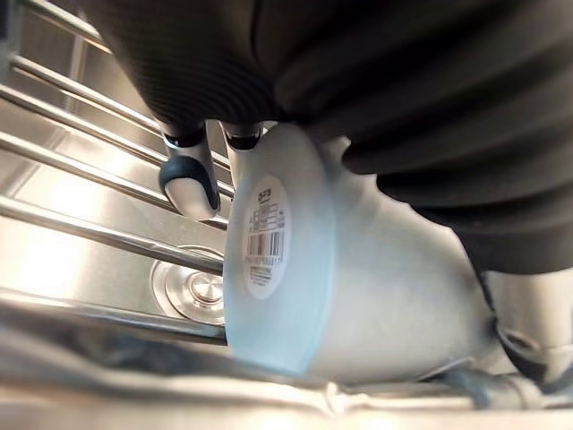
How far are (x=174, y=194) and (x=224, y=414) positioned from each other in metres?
0.090

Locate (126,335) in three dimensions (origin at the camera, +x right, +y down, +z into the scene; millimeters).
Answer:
(-56, 37, 90)

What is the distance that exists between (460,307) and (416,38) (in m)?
0.071

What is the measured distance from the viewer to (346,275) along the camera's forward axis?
0.072 m

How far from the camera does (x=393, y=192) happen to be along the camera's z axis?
0.066 meters

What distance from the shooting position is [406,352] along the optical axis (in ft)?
0.268

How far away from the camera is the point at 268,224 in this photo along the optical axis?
0.097 m

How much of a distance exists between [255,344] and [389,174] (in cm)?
6.9

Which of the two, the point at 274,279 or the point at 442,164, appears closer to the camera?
the point at 442,164

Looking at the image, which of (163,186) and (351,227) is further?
(163,186)

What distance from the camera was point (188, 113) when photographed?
0.095m

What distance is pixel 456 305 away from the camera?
0.261 ft

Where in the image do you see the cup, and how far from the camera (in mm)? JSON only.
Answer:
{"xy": [358, 296], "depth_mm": 75}

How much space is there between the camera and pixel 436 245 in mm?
81

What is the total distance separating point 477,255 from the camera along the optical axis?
0.069 m

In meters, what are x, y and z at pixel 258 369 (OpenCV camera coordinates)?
(-0.010, 0.042, 0.078)

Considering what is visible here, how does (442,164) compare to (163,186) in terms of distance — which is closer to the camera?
(442,164)

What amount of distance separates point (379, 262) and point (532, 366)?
5.3cm
